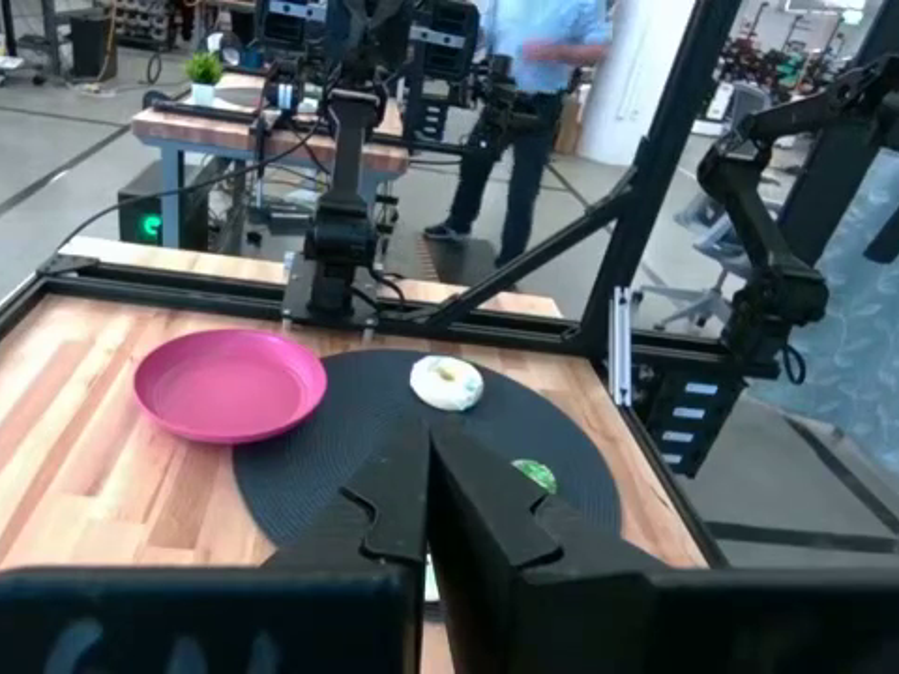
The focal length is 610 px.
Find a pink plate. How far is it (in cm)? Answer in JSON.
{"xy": [229, 382], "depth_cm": 66.8}
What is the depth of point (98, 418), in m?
0.591
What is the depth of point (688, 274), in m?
3.276
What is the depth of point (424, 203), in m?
3.760
